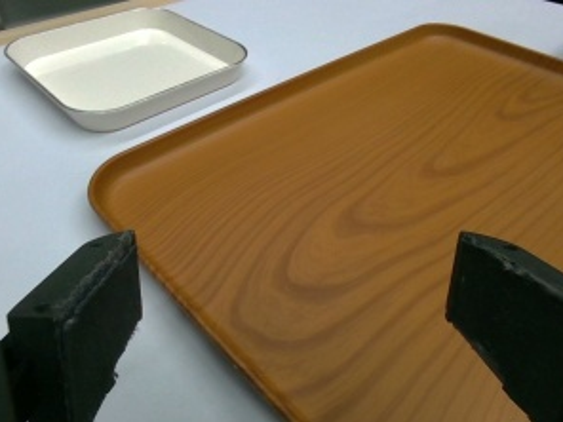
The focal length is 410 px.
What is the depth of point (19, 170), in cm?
25.6
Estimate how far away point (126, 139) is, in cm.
28.1
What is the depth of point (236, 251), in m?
0.210
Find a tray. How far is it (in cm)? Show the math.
Pixel: (120, 65)
Endpoints: (43, 90), (231, 41)
Size in the image = sqrt((231 - 43)^2 + (90 - 41)^2) = 194 px
Real size: about 15.7 cm
Distance from the camera = focal length * real size / size in the image = 410 * 15.7 / 194 = 33.2 cm
